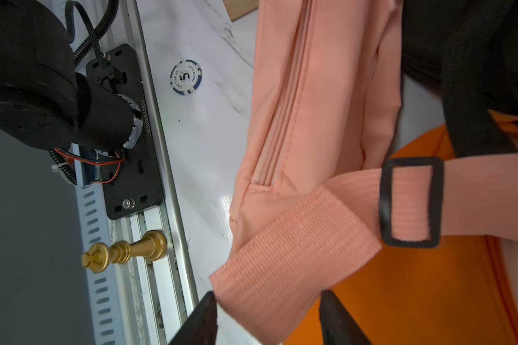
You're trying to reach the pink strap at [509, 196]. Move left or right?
right
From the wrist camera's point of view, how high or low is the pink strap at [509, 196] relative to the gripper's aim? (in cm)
4.2 up
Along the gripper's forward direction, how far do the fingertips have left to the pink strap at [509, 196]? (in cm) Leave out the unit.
1.8
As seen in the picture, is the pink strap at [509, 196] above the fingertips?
yes
